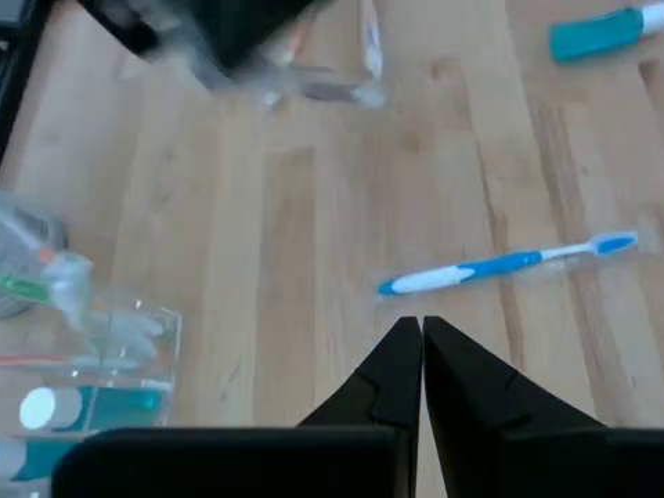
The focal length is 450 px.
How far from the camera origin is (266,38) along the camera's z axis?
19.6cm

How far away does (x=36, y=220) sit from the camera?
0.412 m

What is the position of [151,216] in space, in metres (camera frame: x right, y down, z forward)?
(-0.163, -0.030, 0.425)

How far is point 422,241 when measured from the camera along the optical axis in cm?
34.4

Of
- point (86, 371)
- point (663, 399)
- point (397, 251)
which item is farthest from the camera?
point (86, 371)

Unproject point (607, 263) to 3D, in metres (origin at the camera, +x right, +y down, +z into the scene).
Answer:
(0.195, 0.010, 0.298)

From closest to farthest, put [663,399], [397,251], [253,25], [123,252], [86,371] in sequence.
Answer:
1. [253,25]
2. [663,399]
3. [397,251]
4. [86,371]
5. [123,252]

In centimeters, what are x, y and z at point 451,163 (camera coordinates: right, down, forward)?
(9.9, -7.0, 36.2)

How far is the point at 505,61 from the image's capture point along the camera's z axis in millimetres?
386

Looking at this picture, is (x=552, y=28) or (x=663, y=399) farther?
(x=552, y=28)

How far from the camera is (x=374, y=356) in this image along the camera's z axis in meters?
0.082

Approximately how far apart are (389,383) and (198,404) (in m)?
0.310

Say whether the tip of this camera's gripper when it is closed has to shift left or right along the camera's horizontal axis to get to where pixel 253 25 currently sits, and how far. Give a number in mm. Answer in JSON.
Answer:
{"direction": "left", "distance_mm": 53}

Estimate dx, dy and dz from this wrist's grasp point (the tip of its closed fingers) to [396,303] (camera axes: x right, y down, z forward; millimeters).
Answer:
(27, 21, 223)

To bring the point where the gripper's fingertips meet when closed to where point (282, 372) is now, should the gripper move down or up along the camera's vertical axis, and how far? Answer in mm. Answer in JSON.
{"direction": "down", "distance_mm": 71}

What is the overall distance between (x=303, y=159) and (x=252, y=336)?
160 mm

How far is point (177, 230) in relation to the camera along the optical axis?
0.411m

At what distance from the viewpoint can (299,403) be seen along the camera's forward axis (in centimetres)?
32.3

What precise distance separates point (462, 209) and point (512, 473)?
1.021 ft

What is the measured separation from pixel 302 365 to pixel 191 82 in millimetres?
321

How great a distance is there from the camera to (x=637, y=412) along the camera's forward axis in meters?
0.261

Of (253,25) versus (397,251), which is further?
(397,251)

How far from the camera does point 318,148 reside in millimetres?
404

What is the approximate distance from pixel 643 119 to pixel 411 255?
0.703 ft

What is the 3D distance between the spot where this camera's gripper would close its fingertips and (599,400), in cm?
23.3

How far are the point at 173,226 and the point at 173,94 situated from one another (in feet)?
0.508
